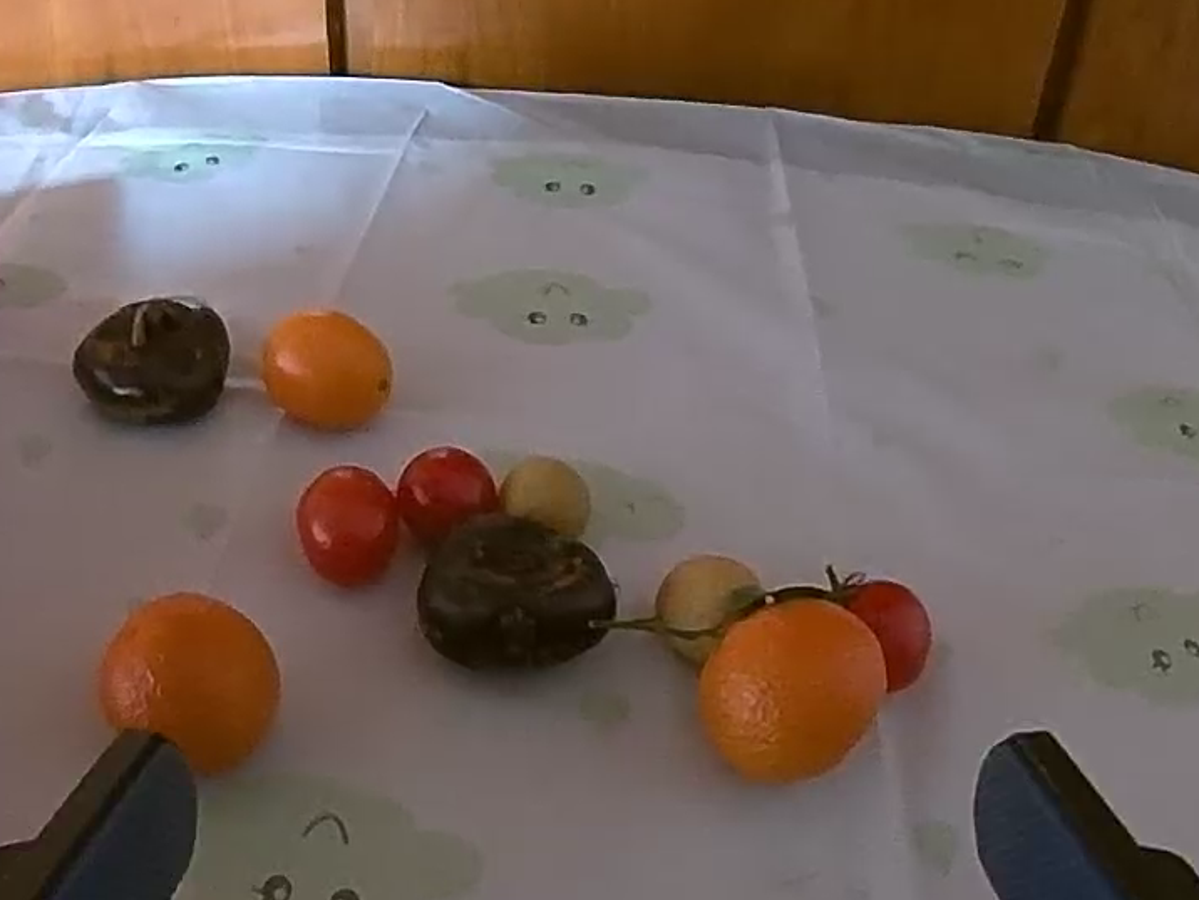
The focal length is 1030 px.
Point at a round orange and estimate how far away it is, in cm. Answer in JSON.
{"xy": [794, 674], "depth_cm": 20.4}
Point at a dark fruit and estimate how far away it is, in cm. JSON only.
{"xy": [506, 590], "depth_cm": 23.0}
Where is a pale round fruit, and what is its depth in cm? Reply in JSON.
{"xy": [702, 599], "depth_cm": 23.8}
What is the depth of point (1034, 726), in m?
0.234
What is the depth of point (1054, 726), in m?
0.234
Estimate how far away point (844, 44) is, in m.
0.487
